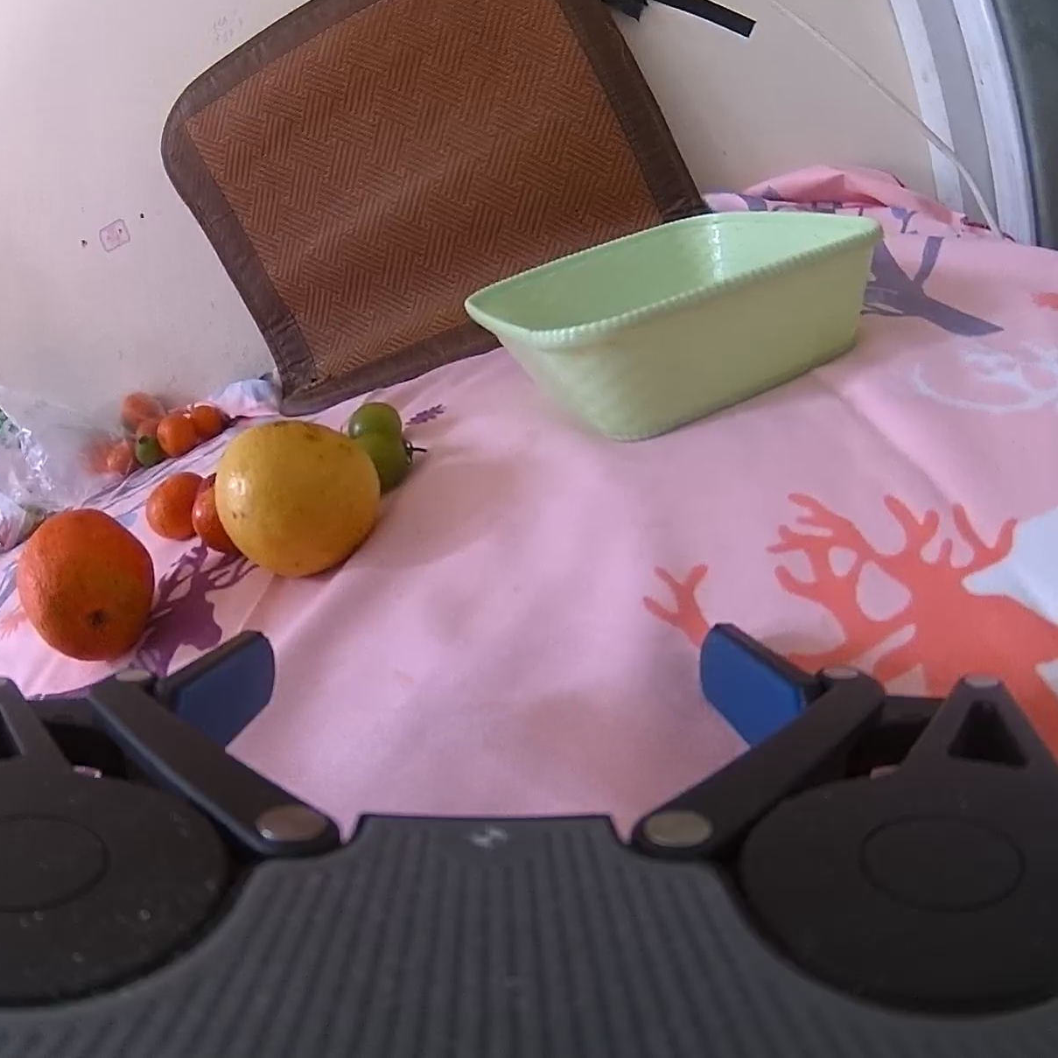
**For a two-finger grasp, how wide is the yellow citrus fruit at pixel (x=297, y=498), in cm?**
~6.3 centimeters

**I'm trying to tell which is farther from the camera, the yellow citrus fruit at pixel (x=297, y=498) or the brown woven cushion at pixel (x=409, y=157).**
the brown woven cushion

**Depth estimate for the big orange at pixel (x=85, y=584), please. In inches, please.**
~8.9 inches

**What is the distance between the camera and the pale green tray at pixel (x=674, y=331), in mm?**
~217 millimeters

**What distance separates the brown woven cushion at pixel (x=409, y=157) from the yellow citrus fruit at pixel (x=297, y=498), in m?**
~0.366 meters

